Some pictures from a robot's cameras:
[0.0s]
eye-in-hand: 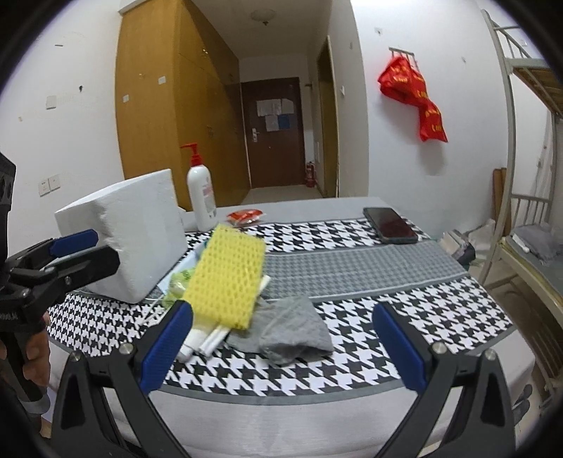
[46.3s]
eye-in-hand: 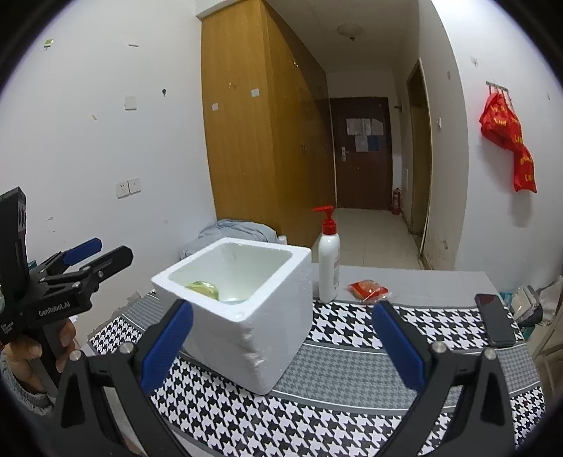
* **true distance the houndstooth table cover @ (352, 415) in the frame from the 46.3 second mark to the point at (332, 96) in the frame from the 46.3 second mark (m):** 4.1
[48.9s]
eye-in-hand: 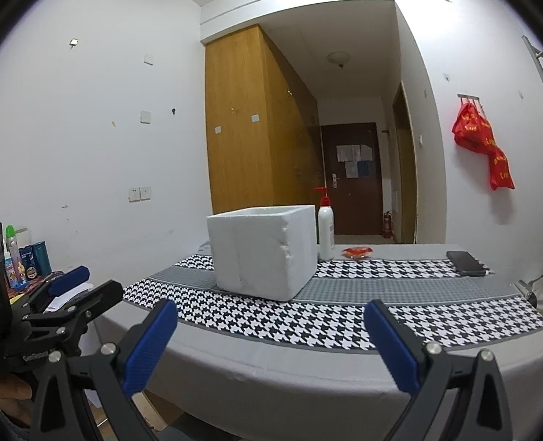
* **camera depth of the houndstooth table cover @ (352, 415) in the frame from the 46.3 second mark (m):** 0.2
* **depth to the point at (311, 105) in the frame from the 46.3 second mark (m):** 2.2
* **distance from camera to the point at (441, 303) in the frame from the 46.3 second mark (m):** 0.4
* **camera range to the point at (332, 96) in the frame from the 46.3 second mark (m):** 3.1
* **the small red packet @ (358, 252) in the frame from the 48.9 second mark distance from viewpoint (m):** 0.6
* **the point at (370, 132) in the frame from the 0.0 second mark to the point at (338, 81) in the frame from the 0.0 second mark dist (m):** 0.8
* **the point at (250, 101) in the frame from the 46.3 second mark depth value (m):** 1.3
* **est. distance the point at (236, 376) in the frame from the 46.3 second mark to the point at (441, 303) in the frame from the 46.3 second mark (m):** 0.4
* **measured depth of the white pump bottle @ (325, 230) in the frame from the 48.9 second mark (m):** 0.6
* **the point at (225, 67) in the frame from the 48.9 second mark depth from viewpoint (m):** 1.7
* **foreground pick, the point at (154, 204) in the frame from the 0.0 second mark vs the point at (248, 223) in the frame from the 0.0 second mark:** point at (154, 204) in the frame from the 0.0 second mark
